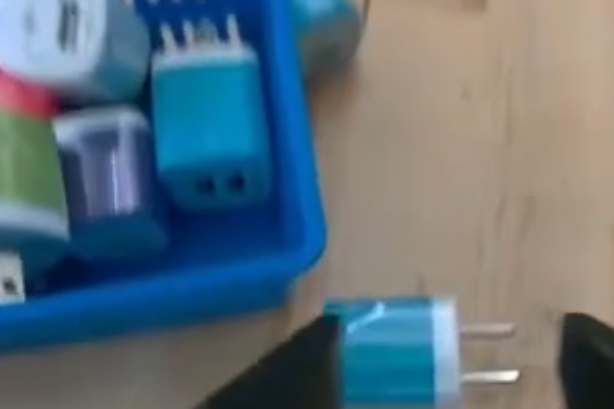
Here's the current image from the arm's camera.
Question: is the small teal-blue block at <209, 107> over 20 millimeters wide
Answer yes or no.
Answer: yes

Question: How long is the small teal-blue block at <209, 107> from one end to the other (millimeters)?
Answer: 45 millimeters

Question: What distance separates the teal plug-shaped block at <328, 17> from the camera (millimeters)?
Answer: 211 millimeters

